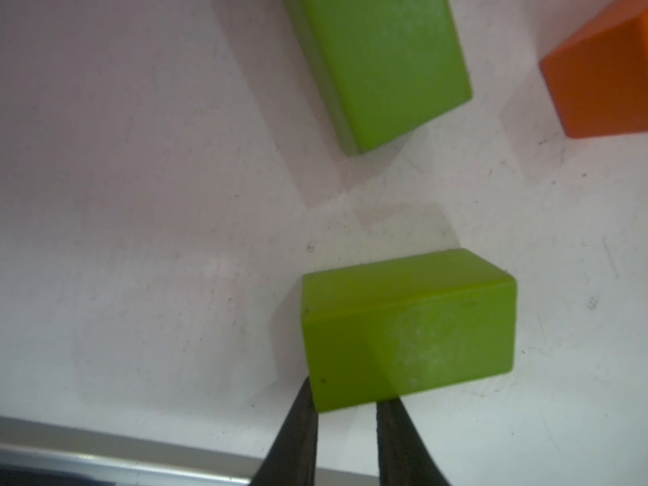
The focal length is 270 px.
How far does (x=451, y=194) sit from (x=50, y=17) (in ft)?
0.41

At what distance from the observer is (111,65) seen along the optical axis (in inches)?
3.13

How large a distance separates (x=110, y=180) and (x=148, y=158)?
0.51 inches

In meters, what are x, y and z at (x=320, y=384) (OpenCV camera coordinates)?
(0.000, 0.036, 0.076)

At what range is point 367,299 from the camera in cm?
7.4

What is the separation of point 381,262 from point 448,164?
39 mm

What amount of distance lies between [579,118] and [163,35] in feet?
0.42

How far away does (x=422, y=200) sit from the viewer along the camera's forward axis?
9.3cm

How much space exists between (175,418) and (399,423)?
0.289ft

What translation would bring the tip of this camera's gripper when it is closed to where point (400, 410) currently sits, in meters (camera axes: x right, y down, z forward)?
(0.015, -0.005, -0.020)

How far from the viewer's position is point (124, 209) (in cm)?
8.9

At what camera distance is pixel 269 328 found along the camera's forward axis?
0.10 metres

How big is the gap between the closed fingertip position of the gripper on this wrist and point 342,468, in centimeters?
5.1

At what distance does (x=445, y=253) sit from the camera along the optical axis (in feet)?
0.31

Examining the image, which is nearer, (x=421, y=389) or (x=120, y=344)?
(x=421, y=389)

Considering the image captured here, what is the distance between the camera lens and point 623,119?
0.07m

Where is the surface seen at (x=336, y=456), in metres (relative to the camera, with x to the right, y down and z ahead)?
(0.006, 0.087, 0.120)

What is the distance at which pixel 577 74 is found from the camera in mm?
75

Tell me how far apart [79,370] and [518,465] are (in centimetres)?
19.2

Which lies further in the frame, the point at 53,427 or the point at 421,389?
the point at 53,427

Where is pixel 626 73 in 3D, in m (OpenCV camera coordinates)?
(0.080, -0.042, 0.065)

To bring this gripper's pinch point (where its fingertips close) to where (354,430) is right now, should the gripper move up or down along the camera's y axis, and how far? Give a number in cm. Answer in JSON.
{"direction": "down", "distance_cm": 2.6}

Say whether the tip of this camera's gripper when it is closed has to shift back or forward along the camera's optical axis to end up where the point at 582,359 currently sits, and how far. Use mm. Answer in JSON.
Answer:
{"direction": "forward", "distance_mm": 19}

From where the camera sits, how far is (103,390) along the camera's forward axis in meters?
0.10
